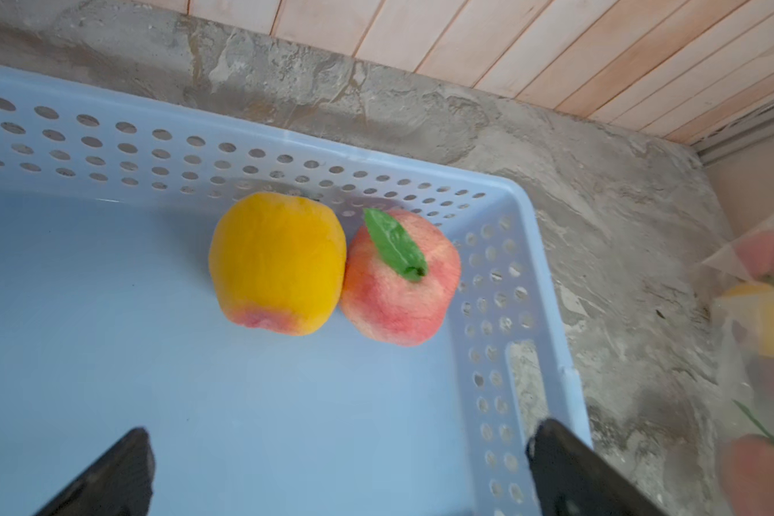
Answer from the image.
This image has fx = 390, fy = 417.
Operator question: is the basket @ x=15, y=323 to the gripper's left in this view?
A) No B) Yes
B) Yes
In the photo, does the peach @ x=394, y=308 appear to the left of the hand?
A) Yes B) No
B) No
How far must the end effector move forward until its tips are level with the peach @ x=394, y=308?
A) 102 mm B) 163 mm
A) 102 mm
The basket @ x=15, y=323 — how far ahead of the fingertips along the approach axis?
A) 161 mm B) 80 mm
B) 80 mm
